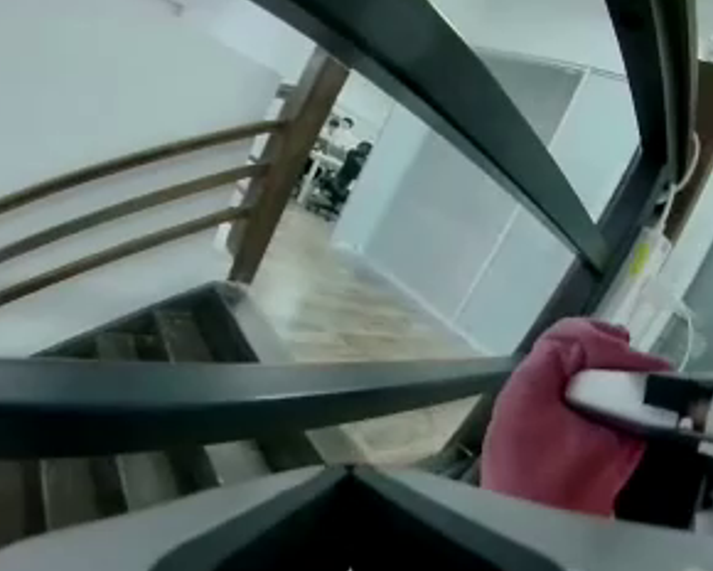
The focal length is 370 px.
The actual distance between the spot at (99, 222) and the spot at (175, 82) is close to 0.59 m.
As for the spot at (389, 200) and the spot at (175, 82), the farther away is the spot at (389, 200).
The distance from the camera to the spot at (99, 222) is 1.21 m.
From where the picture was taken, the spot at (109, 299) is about 1.36 m away.
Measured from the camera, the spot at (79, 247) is 1.21 m away.
